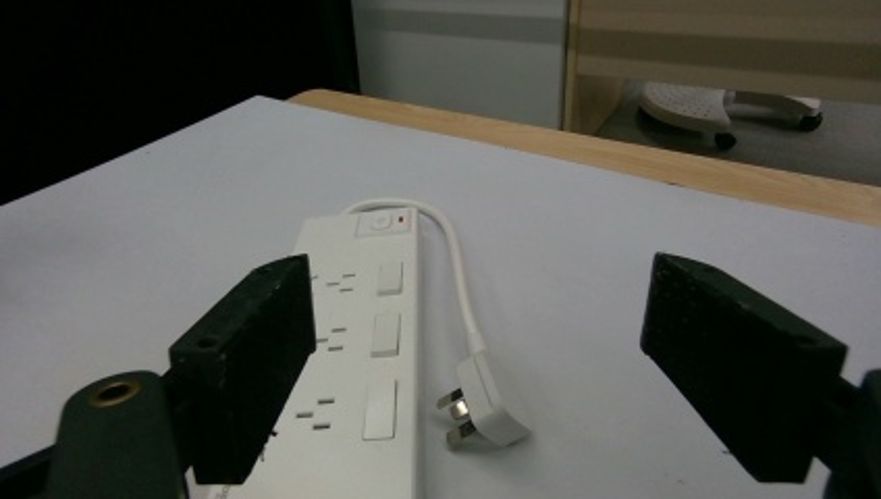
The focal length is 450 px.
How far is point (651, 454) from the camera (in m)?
0.200
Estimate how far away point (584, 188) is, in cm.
37.3
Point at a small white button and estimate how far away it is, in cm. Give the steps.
Pixel: (383, 387)
Edges: (380, 381), (380, 439)
Size in pixels = 439 - 381 = 58 px
Actual size ≈ 2.7 cm
Depth = focal length · actual size / size in pixels = 450 · 2.7 / 58 = 20.9 cm
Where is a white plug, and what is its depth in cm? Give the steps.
Pixel: (487, 410)
Edges: (457, 367), (496, 443)
Size in pixels = √((496 - 457)² + (443 - 367)²) = 85 px
Actual size ≈ 3.6 cm
Depth = focal length · actual size / size in pixels = 450 · 3.6 / 85 = 19.1 cm
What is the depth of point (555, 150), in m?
0.459
